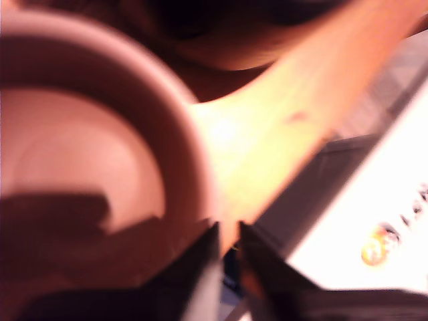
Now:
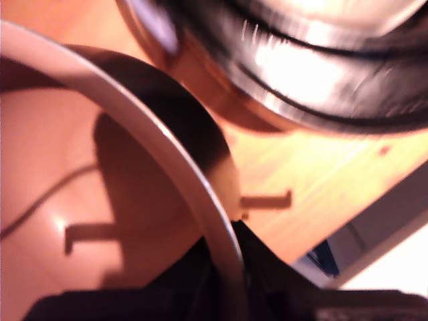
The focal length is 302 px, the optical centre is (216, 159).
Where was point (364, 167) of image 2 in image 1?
[284, 134]
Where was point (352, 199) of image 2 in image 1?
[278, 169]
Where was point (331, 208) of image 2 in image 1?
[259, 181]
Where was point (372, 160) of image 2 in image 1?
[289, 126]
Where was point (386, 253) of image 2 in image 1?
[317, 222]
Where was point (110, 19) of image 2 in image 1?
out of view
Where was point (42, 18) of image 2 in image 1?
out of view
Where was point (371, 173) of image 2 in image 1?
[291, 140]
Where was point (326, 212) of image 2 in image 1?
[255, 186]
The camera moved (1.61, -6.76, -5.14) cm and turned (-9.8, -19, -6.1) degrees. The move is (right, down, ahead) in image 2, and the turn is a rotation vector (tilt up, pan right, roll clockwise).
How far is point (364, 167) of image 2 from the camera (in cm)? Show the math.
Match in image 1: (284, 134)
Lens distortion: small
Corrected for the turn = (284, 134) rotated by (9.8, 19, 6.1) degrees = (413, 87)
Shift in y = 87 - 167 = -80 px
Pixels from centre = 87 - 159 = -72 px
Depth = (focal length * move down - pixels from centre * move ahead) / shift = (302 * (-6.76) - (-72) * (-5.14)) / (-80) = (-2041.52 - 370.08) / (-80) = -2411.6 / (-80) = 30.1 cm
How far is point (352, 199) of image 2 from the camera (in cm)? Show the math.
Match in image 1: (278, 169)
Lens distortion: small
Corrected for the turn = (278, 169) rotated by (9.8, 19, 6.1) degrees = (397, 128)
Shift in y = 128 - 199 = -71 px
Pixels from centre = 128 - 159 = -31 px
Depth = (focal length * move down - pixels from centre * move ahead) / shift = (302 * (-6.76) - (-31) * (-5.14)) / (-71) = (-2041.52 - 159.34) / (-71) = -2200.86 / (-71) = 31.0 cm
